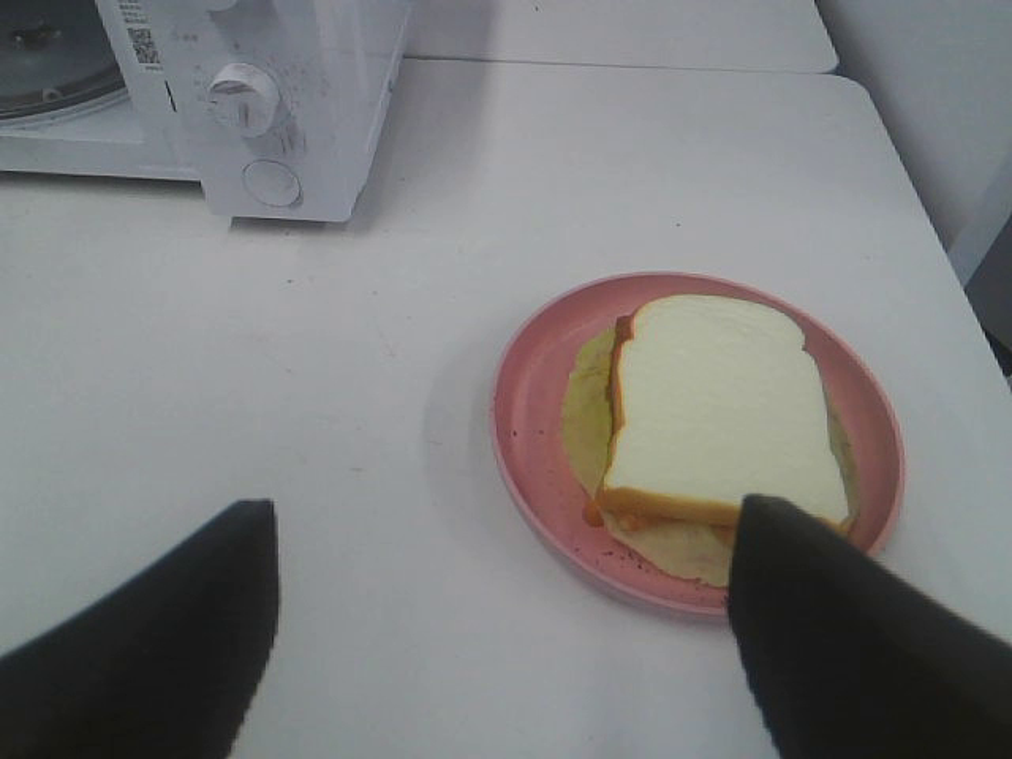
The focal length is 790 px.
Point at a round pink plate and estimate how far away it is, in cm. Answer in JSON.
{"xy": [532, 378], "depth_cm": 44.3}
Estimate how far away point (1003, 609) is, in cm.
36.9
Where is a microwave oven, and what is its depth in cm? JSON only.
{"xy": [247, 98], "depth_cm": 44.2}
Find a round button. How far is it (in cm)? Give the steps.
Pixel: (269, 181)
Endpoints: (244, 183), (299, 183)
Size in pixels = 299 - 244 = 55 px
Actual size: about 3.6 cm
Distance from the camera = focal length * actual size / size in pixels = 790 * 3.6 / 55 = 51.7 cm
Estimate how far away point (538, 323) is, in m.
0.451
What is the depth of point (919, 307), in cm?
50.4
